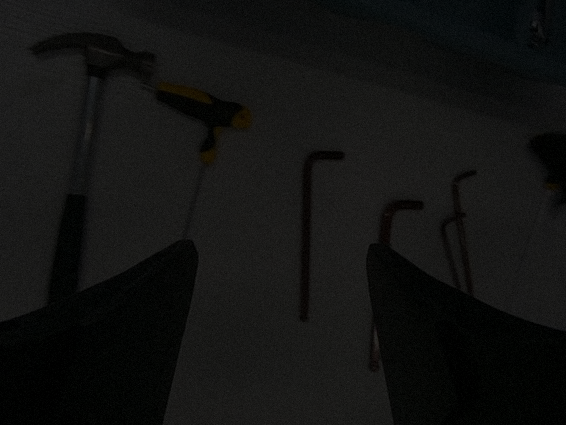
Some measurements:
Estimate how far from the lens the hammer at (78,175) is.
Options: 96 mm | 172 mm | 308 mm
308 mm
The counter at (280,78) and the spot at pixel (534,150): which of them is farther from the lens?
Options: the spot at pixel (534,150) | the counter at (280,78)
the counter at (280,78)
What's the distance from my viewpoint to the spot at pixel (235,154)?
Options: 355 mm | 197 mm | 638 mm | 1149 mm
355 mm
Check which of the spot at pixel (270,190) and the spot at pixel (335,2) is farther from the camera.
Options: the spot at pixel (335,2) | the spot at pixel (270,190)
the spot at pixel (270,190)
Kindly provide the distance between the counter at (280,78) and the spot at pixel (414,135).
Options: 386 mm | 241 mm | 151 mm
151 mm
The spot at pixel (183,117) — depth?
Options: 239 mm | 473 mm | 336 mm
336 mm
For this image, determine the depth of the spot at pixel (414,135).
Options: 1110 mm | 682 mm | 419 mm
419 mm
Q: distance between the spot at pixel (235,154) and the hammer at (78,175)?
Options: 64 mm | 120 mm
120 mm
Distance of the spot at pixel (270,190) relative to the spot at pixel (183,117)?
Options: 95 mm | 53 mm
95 mm
